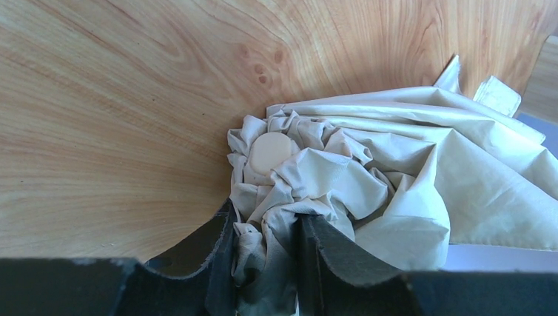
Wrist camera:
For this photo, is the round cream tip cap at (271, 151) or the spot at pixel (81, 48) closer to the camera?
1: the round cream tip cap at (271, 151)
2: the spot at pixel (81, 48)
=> 2
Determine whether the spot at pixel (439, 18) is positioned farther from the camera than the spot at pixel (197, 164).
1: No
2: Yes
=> 2
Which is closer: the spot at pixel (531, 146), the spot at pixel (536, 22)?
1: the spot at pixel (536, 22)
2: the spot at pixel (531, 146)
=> 2
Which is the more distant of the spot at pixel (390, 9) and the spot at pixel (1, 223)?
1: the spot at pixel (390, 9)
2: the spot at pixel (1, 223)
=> 1
